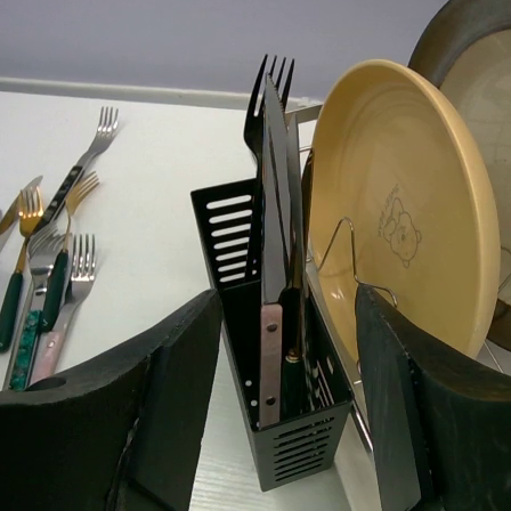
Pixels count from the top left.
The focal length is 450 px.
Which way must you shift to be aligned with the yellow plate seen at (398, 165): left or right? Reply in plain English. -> For alignment with the yellow plate seen at (398, 165), the direction of travel is right.
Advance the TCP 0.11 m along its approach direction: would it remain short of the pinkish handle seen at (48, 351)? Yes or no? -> No.
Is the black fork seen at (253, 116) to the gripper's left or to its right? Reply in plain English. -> To grasp the black fork seen at (253, 116), the jaws have to slide left.
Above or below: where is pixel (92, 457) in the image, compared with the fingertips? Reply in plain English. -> Pixel (92, 457) appears below the fingertips in the image.
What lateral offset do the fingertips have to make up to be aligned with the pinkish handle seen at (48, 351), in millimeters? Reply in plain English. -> The lateral offset of the pinkish handle seen at (48, 351) from the gripper fingertips is 211 mm to the left.
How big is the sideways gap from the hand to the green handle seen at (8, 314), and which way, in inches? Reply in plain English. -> The horizontal offset in the image from the tool tip to the green handle seen at (8, 314) is 10 in to the left.
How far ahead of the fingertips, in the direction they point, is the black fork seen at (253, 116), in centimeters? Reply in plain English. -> In the pointing direction, the distance still to close between the jaws and the black fork seen at (253, 116) is 16 cm.
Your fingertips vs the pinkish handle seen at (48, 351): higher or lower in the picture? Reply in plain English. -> The fingertips are higher in the picture.
